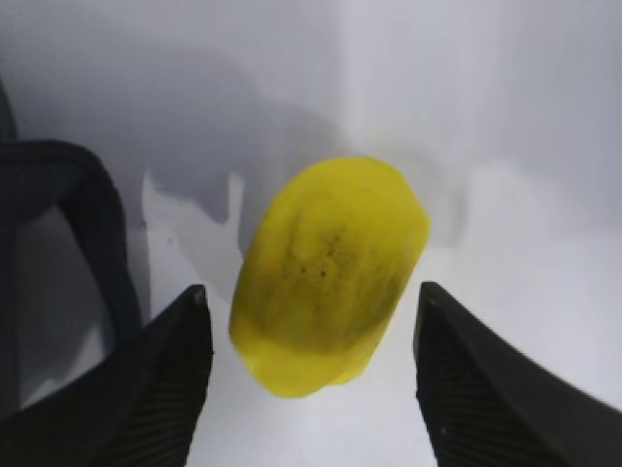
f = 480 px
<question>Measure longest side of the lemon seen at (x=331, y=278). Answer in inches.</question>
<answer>2.6 inches</answer>
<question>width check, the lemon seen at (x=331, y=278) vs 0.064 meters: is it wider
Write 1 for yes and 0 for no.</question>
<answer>0</answer>
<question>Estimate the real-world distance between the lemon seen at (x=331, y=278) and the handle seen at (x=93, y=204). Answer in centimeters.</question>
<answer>9.2 centimeters</answer>
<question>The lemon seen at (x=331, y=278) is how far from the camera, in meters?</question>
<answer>0.111 meters</answer>
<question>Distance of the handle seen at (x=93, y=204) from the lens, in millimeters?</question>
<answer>159 millimeters</answer>
